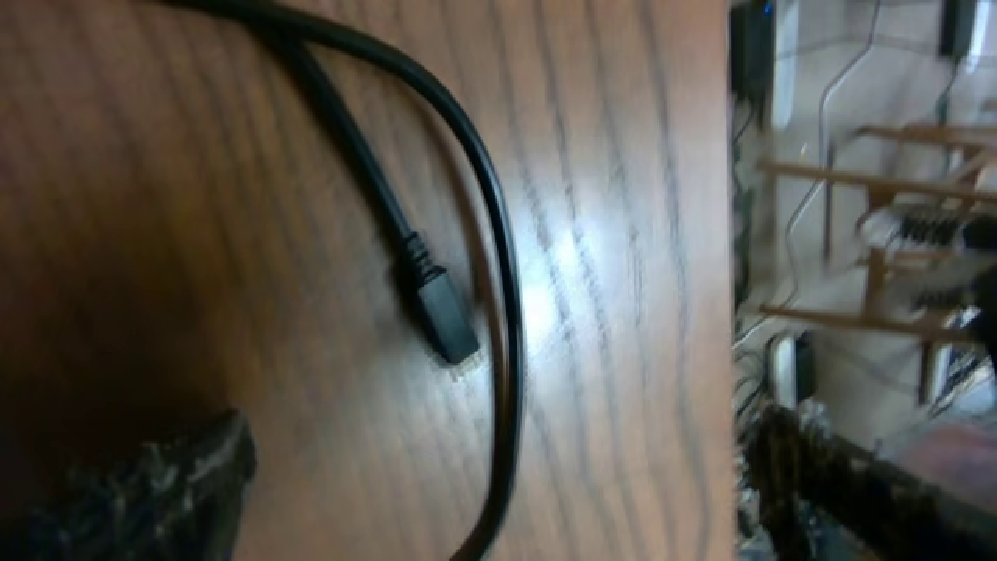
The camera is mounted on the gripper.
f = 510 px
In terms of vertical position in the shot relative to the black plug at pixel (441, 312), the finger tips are further down.
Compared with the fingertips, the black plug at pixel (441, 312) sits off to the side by 1.2 centimetres to the left.
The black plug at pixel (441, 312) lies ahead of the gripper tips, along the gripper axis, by 2.7 centimetres.
